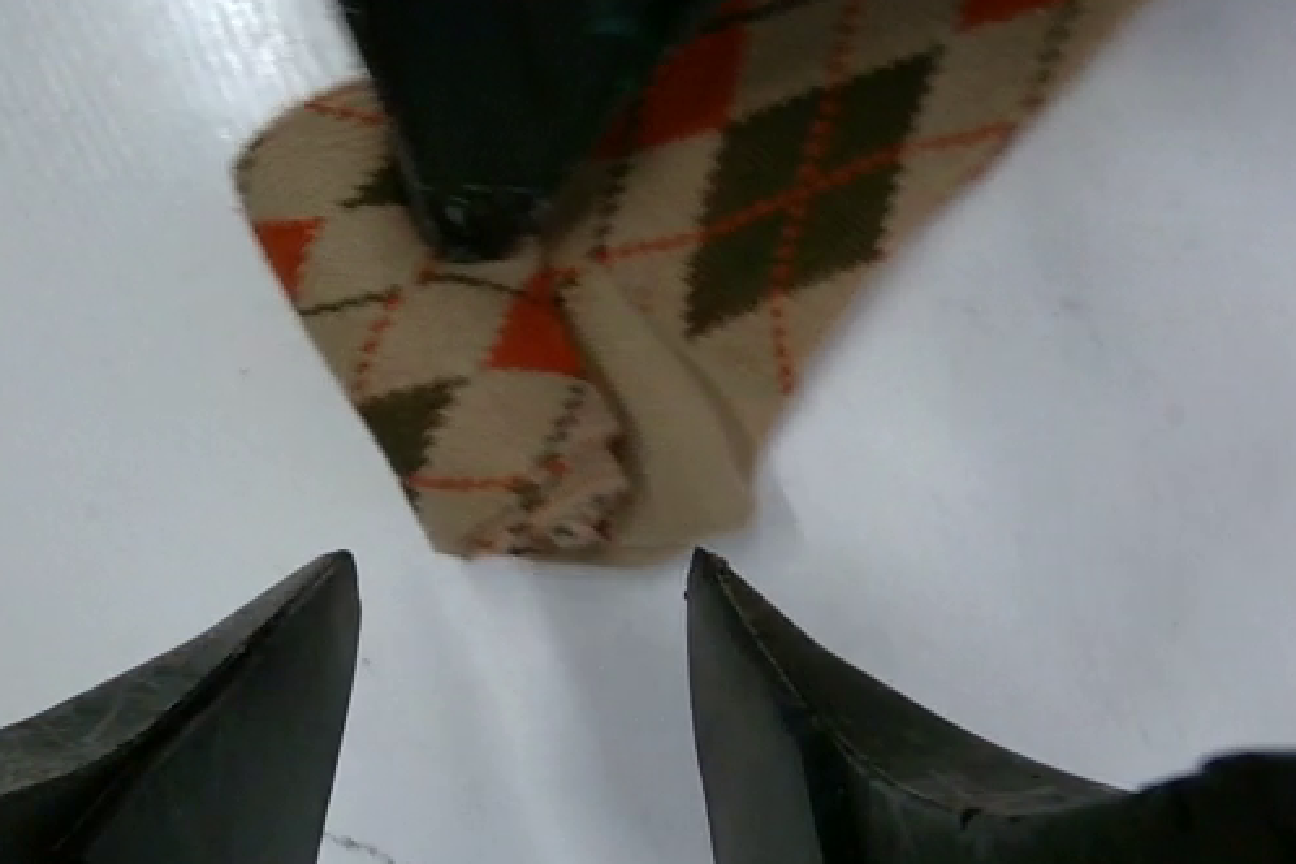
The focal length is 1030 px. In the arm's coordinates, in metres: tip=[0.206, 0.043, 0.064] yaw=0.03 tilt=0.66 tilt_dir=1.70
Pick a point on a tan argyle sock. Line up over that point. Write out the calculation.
Tan argyle sock: at (571, 396)
Going straight down, the gripper lands at: (537, 526)
Gap right in the picture ~ 0.006 m
Gap up in the picture ~ 0.023 m
Picture right, in the arm's axes = (cos(yaw), sin(yaw)) = (cos(0.03), sin(0.03)) = (1.000, 0.030)
Picture up, in the arm's axes = (-sin(yaw), cos(yaw)) = (-0.030, 1.000)
Move = gap right * picture right + gap up * picture up = 0.006 * (1.000, 0.030) + 0.023 * (-0.030, 1.000) = (0.005, 0.023) m
Target = tip + move = (0.206, 0.043) + (0.005, 0.023) = (0.211, 0.066) m
Length of the move = sqrt(0.005**2 + 0.023**2) = 0.024 m
Lined up already (within 0.02 m)? 0.024 >= 0.02, so no
